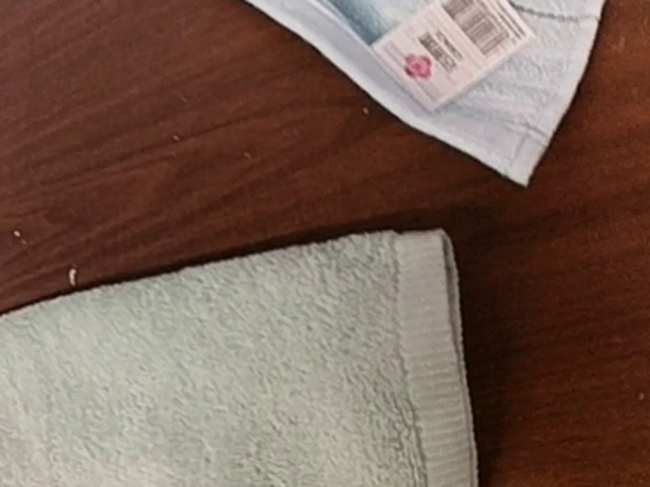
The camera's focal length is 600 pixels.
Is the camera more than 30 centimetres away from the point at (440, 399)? no
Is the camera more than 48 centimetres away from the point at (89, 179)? no
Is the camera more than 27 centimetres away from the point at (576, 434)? no
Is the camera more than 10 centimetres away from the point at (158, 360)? yes
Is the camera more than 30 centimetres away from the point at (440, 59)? no
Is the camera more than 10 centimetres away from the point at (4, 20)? yes
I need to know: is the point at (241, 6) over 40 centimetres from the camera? no
